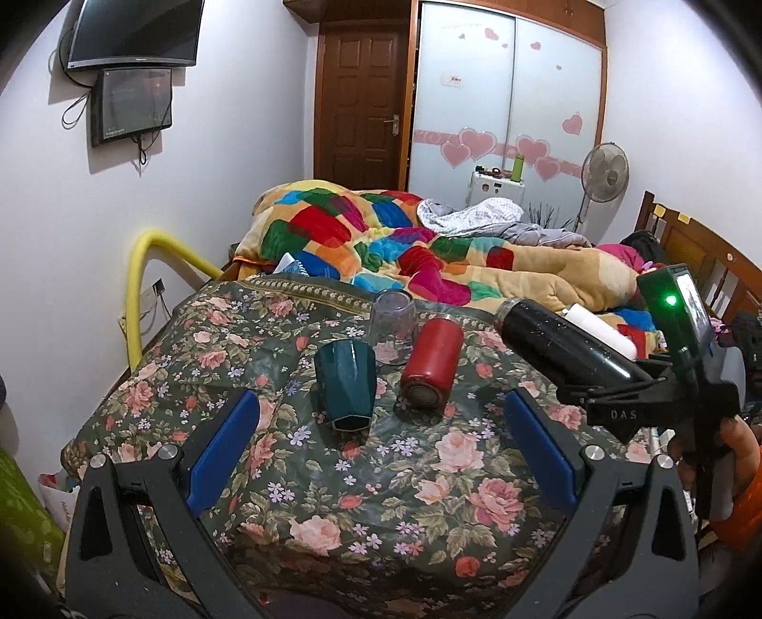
How far into the scene is the yellow rail at (149, 239), counting from the camera, in metres?
=> 0.914
Before I go further, how long is the teal cup at (345, 364), in metres?
=> 0.103
Tell me how far it is between the yellow rail at (149, 239) and the patchwork quilt at (366, 239). Answer in metres.
=> 0.923
With the gripper opened to 0.034 meters, will the red flask at (432, 366) fit between the fingers? Yes or no?
=> no
what is distance between the teal cup at (345, 364) and the red flask at (432, 366)
Answer in metres.
=> 0.096
